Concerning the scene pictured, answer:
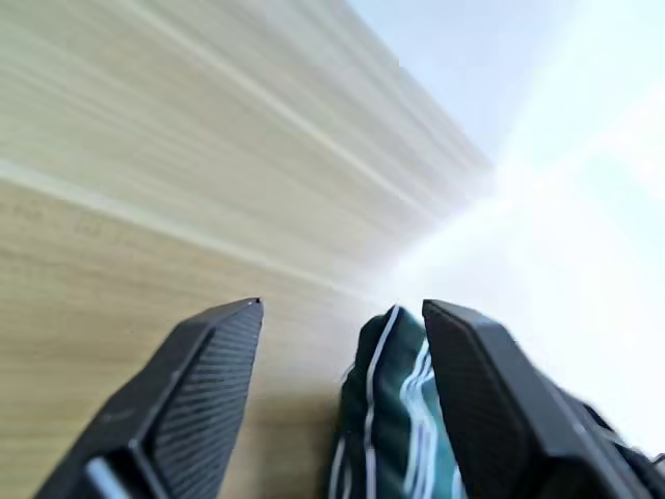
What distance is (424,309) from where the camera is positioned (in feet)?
0.309

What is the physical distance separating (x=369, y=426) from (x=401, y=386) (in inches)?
0.94

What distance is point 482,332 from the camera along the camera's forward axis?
6.9 cm

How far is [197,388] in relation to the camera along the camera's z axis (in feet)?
0.205

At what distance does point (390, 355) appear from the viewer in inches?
5.79

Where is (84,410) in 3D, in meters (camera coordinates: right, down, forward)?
(-0.074, 0.041, 0.092)

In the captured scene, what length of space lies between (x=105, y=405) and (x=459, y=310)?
77 millimetres

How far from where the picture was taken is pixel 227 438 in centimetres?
7.8

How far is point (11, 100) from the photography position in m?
0.111

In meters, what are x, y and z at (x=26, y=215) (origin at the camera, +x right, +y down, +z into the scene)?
(-0.103, -0.018, 0.103)

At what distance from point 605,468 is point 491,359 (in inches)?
0.90

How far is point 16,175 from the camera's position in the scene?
105mm

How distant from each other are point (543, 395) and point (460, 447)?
0.027m

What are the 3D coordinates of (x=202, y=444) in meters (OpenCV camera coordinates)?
(-0.028, 0.036, 0.065)

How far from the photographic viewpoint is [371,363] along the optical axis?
0.144 m

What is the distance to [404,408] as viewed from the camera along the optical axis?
142 mm

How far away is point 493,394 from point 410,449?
92 mm
